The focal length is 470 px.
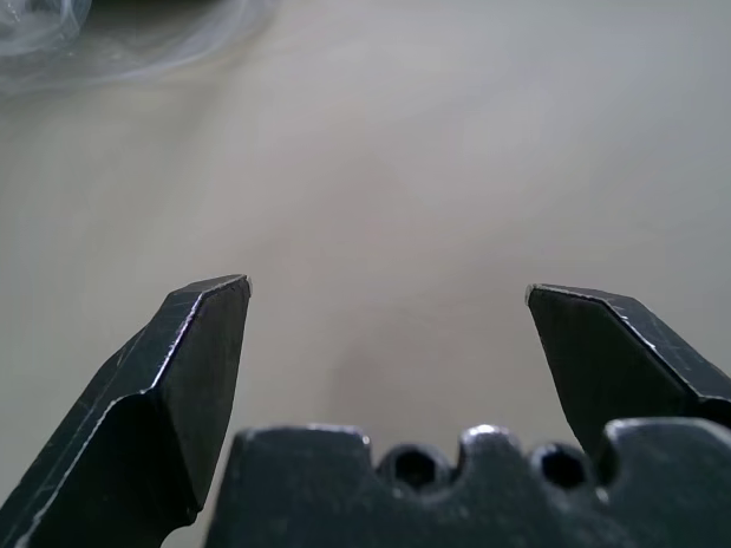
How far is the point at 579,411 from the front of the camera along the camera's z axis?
8.3 cm

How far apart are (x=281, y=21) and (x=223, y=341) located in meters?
0.23

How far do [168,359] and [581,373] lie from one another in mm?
68

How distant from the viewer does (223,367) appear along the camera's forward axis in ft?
0.27

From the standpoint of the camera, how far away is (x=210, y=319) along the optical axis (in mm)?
76

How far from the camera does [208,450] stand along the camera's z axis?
0.233 feet

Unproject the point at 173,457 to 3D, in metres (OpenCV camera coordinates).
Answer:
(-0.025, 0.024, 0.061)

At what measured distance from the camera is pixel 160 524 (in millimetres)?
62

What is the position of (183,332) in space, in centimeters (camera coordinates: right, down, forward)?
(-2.6, 0.8, 6.6)

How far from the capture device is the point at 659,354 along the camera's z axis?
6.5 cm

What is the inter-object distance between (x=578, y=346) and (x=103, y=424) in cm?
7.5

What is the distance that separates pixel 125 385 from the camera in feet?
0.19

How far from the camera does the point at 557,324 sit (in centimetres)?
9.1

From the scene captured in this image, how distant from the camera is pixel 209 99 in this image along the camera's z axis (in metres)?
0.22

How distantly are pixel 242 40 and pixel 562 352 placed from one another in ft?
0.76

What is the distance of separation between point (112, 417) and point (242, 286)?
1.86 inches

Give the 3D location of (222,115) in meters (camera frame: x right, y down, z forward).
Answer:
(-0.067, -0.075, 0.217)

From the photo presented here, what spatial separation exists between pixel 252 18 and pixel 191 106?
0.235 ft
